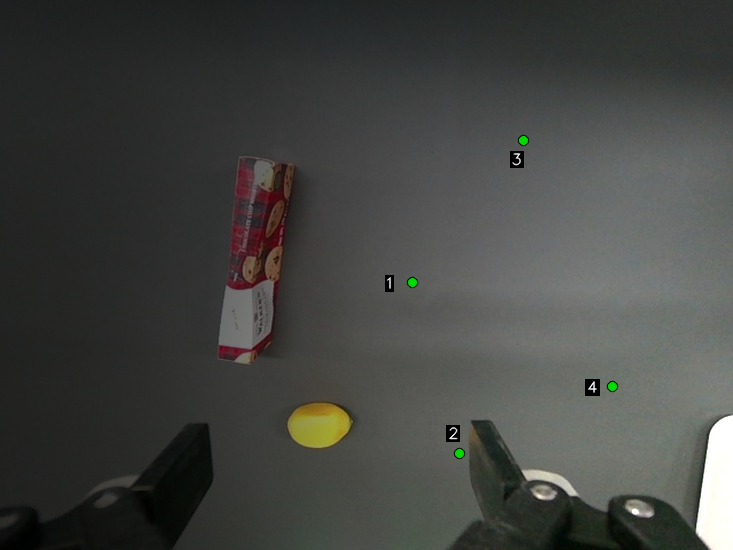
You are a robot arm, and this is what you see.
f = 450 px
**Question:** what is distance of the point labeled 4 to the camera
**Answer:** 603 millimetres

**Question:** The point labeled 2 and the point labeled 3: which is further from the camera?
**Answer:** The point labeled 2

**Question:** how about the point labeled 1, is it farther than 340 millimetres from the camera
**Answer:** Yep

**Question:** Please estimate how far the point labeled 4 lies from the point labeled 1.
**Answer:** 312 millimetres

